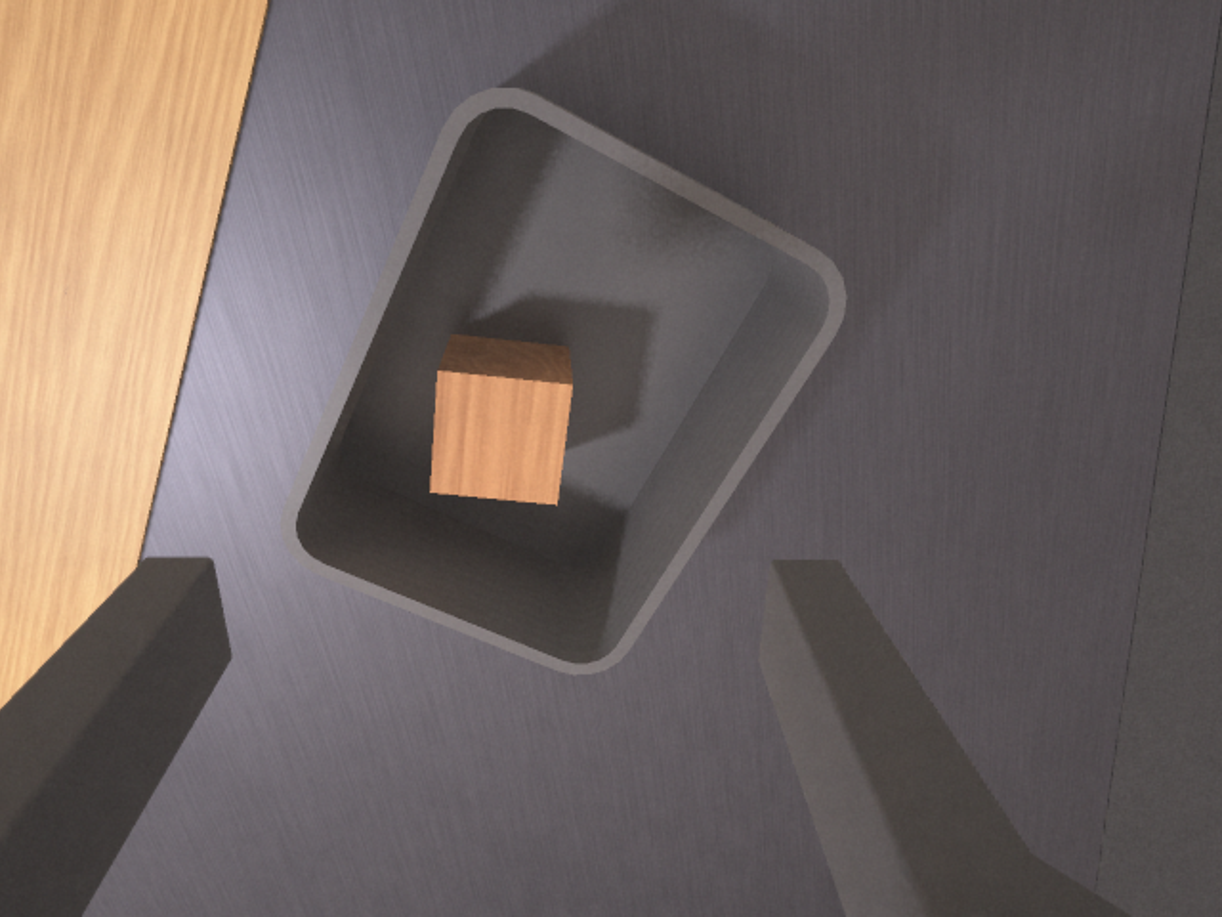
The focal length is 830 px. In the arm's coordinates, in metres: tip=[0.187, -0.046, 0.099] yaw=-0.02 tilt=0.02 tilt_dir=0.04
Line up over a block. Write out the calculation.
Block: at (501, 419)
Spot straight below the gripper: (512, 410)
Offset right in the image ~ -0.003 m
Offset up in the image ~ -0.002 m
Image right, in the arm's axes = (cos(yaw), sin(yaw)) = (cos(-0.02), sin(-0.02)) = (1.000, -0.020)
Image up, in the arm's axes = (-sin(yaw), cos(yaw)) = (0.020, 1.000)
Move = offset right * image right + offset up * image up = -0.003 * (1.000, -0.020) + (-0.002) * (0.020, 1.000) = (-0.003, -0.002) m
Target = tip + move = (0.187, -0.046) + (-0.003, -0.002) = (0.184, -0.048) m
Length of the move = sqrt((-0.003)**2 + (-0.002)**2) = 0.004 m
Lined up before the move (within 0.02 m)? 0.004 < 0.02, so yes
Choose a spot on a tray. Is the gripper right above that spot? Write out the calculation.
Tray: at (648, 371)
Spot straight below the gripper: (512, 410)
Offset right in the image ~ 0.036 m
Offset up in the image ~ -0.001 m
Image right, in the arm's axes = (cos(yaw), sin(yaw)) = (cos(-0.02), sin(-0.02)) = (1.000, -0.020)
Image up, in the arm's axes = (-sin(yaw), cos(yaw)) = (0.020, 1.000)
Move = offset right * image right + offset up * image up = 0.036 * (1.000, -0.020) + (-0.001) * (0.020, 1.000) = (0.036, -0.002) m
Target = tip + move = (0.187, -0.046) + (0.036, -0.002) = (0.223, -0.048) m
Length of the move = sqrt(0.036**2 + (-0.002)**2) = 0.036 m
Lined up (within 0.02 m)? 0.036 >= 0.02, so no
